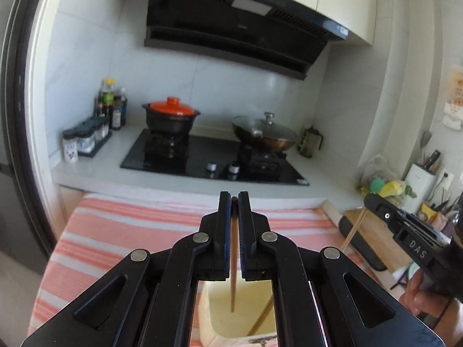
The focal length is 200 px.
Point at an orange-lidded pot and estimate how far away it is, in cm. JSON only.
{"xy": [171, 120], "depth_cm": 72.8}
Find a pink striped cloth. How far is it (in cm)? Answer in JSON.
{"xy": [130, 224], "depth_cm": 45.9}
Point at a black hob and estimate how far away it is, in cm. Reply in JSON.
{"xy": [208, 156], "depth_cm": 85.1}
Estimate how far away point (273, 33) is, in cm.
82.9
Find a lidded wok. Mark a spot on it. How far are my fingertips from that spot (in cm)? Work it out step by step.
Where the fingertips would meet: at (231, 198), depth ≈ 13.1 cm
Lidded wok: at (265, 134), depth ≈ 77.5 cm
Forward = object depth - fingertip depth = 77.5 - 13.1 = 64.4 cm
Right of the fingertips ≈ 12.9 cm
Down from the fingertips ≈ -8.0 cm
Distance = sqrt(forward^2 + right^2 + down^2) = sqrt(64.4^2 + 12.9^2 + (-8.0)^2) = 66.2 cm
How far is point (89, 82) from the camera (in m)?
0.67
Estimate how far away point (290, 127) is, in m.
1.23
